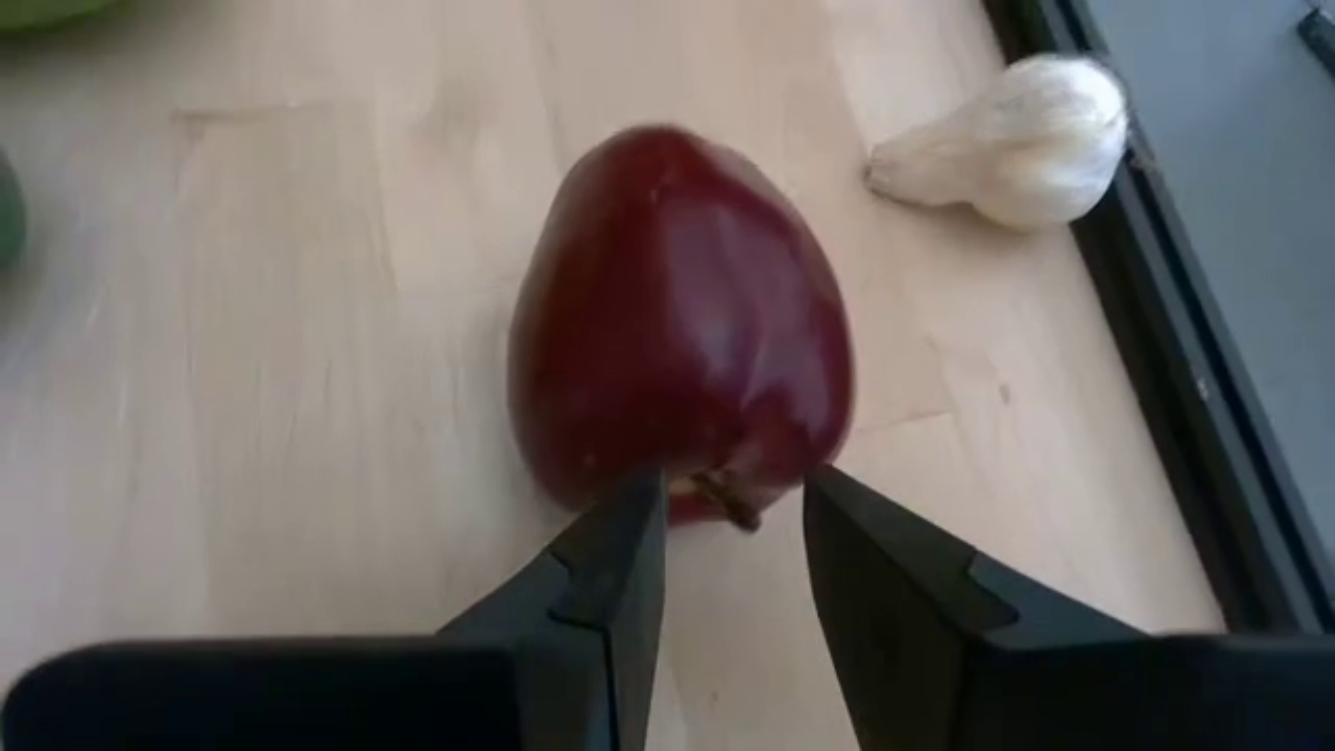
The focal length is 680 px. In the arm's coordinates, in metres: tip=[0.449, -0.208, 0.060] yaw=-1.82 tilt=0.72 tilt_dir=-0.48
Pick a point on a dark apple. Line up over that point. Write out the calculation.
Dark apple: at (683, 345)
Spot straight below the gripper: (708, 512)
Gap right in the image ≈ -0.009 m
Gap up in the image ≈ 0.024 m
Image right, in the arm's axes = (cos(yaw), sin(yaw)) = (cos(-1.82), sin(-1.82)) = (-0.247, -0.969)
Image up, in the arm's axes = (-sin(yaw), cos(yaw)) = (0.969, -0.247)
Move = gap right × image right + gap up × image up = -0.009 × (-0.247, -0.969) + 0.024 × (0.969, -0.247) = (0.025, 0.003) m
Target = tip + move = (0.449, -0.208) + (0.025, 0.003) = (0.474, -0.205) m
Distance to move = √(0.025² + 0.003²) = 0.025 m
Lined up before moving (within 0.02 m)? 0.025 ≥ 0.02, so no
